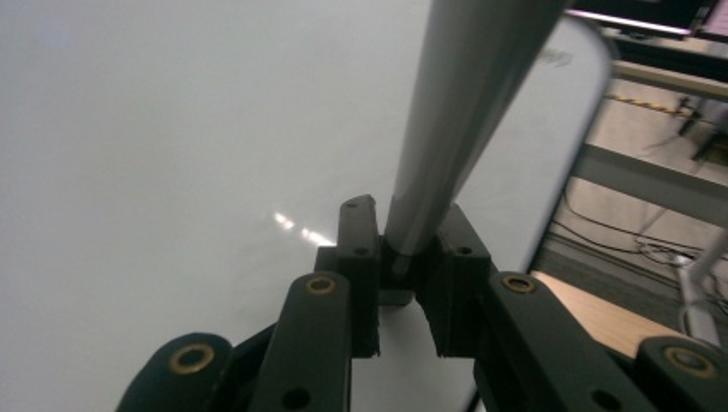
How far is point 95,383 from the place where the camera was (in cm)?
12.9

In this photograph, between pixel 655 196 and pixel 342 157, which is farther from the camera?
pixel 655 196

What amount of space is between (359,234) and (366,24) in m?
0.12

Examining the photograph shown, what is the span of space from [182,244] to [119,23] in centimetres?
14.9

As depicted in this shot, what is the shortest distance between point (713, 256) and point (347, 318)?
181.7 centimetres

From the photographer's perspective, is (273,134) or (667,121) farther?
(667,121)

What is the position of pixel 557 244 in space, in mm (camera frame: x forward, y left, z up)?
(1534, -800, -162)

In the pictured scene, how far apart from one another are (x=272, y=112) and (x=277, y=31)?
1.81 inches

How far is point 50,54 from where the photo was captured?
21.0 cm

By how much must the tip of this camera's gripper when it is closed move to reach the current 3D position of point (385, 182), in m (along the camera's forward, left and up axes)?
(0.017, 0.001, 0.014)

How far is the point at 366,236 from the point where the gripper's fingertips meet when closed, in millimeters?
28

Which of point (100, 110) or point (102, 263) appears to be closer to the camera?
point (102, 263)

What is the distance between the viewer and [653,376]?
2.16 inches

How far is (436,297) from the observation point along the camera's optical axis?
0.08m

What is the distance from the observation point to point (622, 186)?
56.70 inches

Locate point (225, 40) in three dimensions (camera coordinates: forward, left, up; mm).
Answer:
(181, 67, 80)

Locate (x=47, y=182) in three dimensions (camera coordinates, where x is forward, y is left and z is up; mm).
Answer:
(173, 148, 11)

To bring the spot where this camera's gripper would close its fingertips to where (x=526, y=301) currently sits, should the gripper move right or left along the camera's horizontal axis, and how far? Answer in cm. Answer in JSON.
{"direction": "right", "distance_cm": 2.0}

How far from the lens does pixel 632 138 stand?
2.17 meters

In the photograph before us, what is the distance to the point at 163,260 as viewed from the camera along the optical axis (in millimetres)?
142

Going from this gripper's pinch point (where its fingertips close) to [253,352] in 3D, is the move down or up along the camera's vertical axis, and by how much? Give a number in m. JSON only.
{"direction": "down", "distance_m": 0.019}

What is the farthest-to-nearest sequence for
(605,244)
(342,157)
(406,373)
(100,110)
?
(605,244) > (100,110) > (342,157) > (406,373)

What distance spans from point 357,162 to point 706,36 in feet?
5.09

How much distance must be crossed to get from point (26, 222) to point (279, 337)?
17.6cm

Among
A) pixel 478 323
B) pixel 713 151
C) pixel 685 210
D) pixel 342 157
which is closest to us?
pixel 478 323

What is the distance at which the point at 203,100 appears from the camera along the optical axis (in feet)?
0.55

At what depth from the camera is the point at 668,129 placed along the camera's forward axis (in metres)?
2.19
